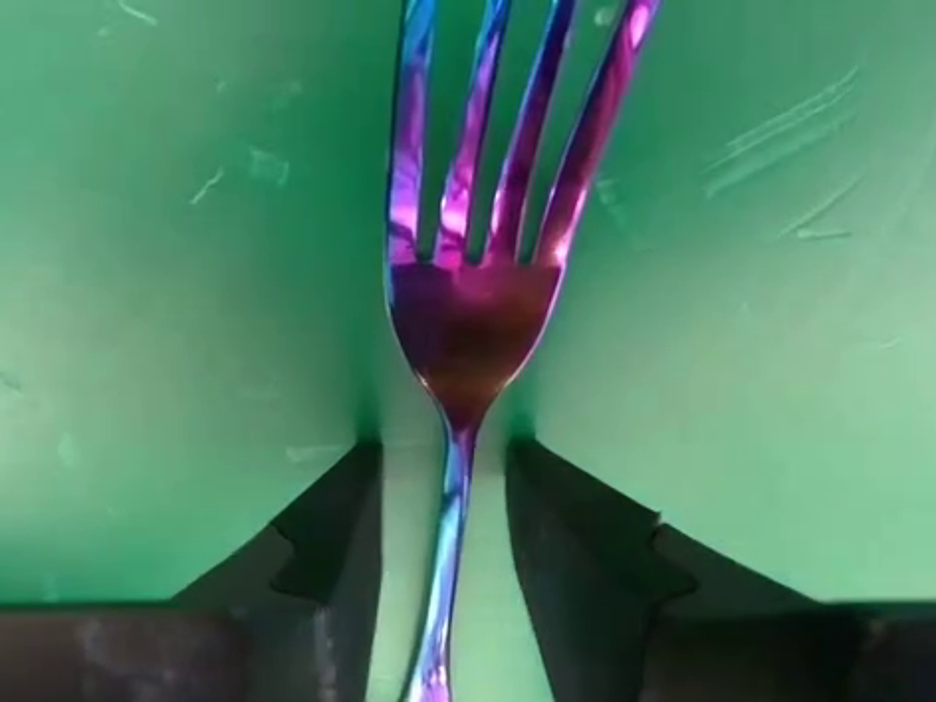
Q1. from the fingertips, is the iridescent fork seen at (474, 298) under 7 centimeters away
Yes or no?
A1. Yes.

